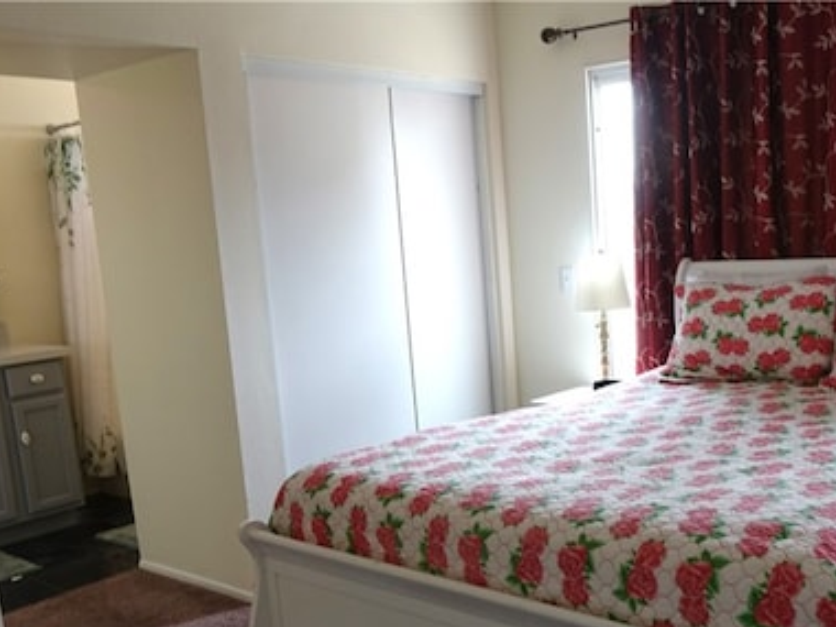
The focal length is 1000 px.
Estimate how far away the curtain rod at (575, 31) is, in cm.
423.0
